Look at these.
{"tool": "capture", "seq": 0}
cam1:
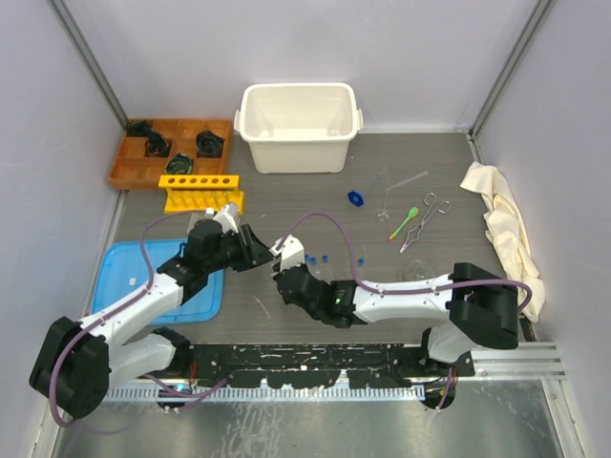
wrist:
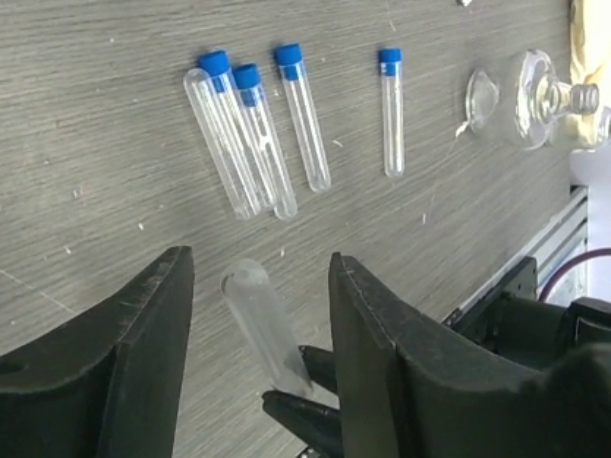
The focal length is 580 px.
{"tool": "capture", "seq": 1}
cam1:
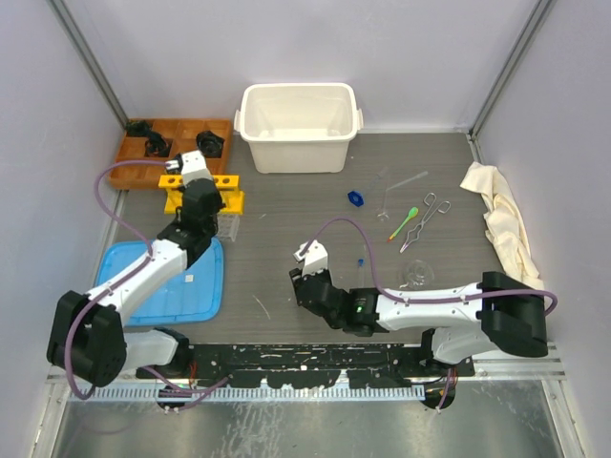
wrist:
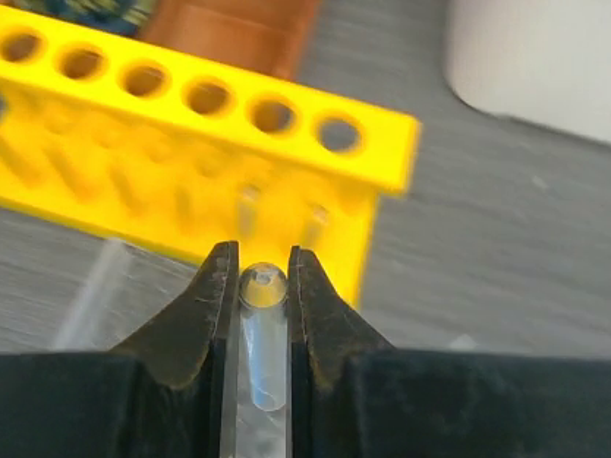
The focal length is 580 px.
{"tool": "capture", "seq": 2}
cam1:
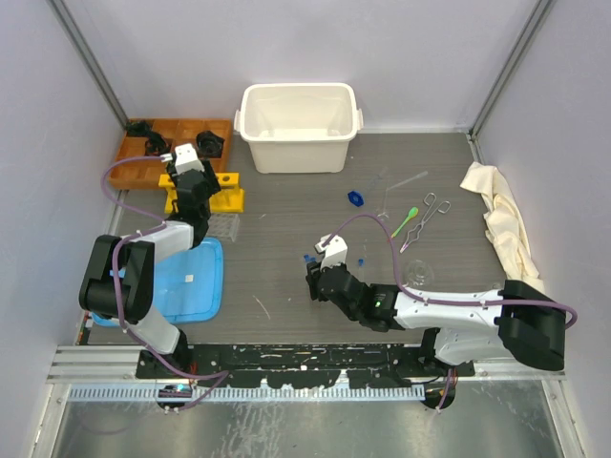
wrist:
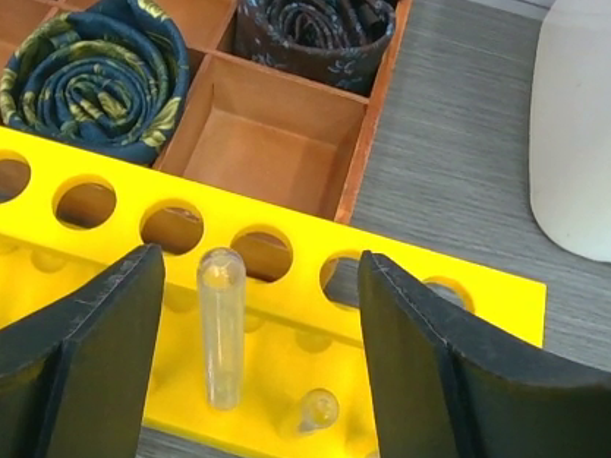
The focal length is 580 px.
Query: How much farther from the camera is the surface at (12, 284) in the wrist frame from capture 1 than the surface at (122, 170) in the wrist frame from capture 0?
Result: 79mm
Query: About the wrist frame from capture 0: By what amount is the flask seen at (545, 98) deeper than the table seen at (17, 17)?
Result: 252mm
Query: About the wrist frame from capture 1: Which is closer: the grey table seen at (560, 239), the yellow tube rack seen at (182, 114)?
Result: the yellow tube rack
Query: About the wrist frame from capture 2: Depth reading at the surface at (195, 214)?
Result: 201mm
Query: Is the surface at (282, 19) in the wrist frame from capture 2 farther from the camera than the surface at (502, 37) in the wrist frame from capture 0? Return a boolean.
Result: false
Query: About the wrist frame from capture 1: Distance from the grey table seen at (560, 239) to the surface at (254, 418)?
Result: 214mm
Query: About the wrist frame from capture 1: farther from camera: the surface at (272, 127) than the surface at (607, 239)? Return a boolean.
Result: false
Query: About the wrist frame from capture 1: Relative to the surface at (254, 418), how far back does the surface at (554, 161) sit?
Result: 75mm
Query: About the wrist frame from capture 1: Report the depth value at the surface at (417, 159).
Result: 370mm
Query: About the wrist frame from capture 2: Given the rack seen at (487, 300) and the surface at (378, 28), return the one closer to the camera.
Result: the rack seen at (487, 300)
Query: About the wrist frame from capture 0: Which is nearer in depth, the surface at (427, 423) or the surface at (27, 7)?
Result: the surface at (427, 423)
